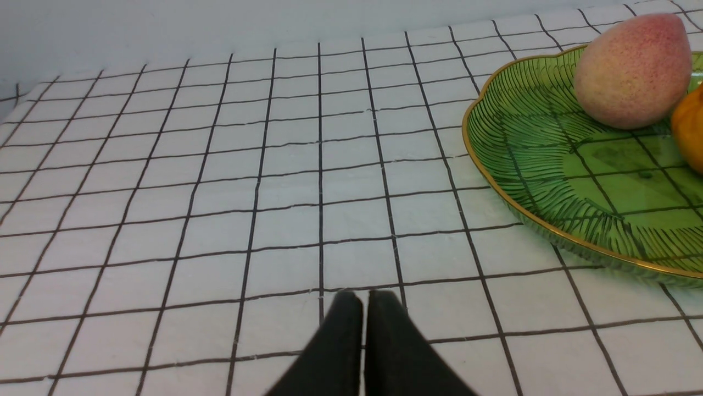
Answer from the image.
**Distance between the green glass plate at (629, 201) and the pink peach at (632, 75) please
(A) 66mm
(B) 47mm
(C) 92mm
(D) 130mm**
(C) 92mm

